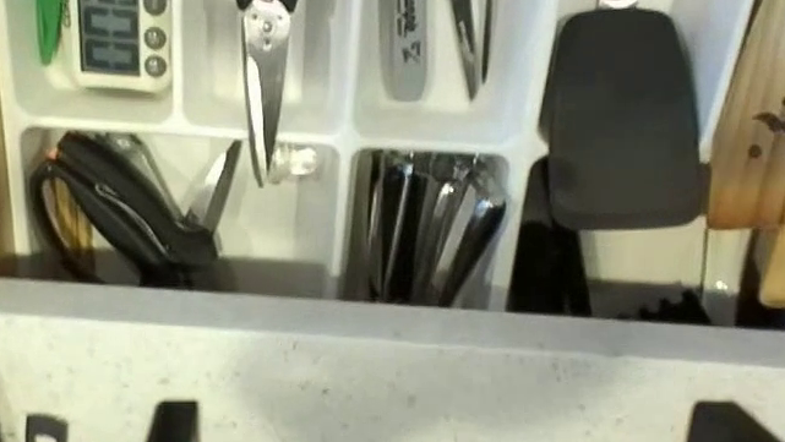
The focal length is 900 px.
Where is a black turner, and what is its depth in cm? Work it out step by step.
Position in the image: (619, 123)
Opposite edges: (552, 69), (686, 56)
Size in pixels = √((686 - 552)² + (69 - 56)²) = 135 px
Physical size ≈ 7.4 cm
Distance = focal length · physical size / size in pixels = 900 · 7.4 / 135 = 49.3 cm
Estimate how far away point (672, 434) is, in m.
0.427
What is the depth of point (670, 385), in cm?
41.5
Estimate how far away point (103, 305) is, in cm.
43.6
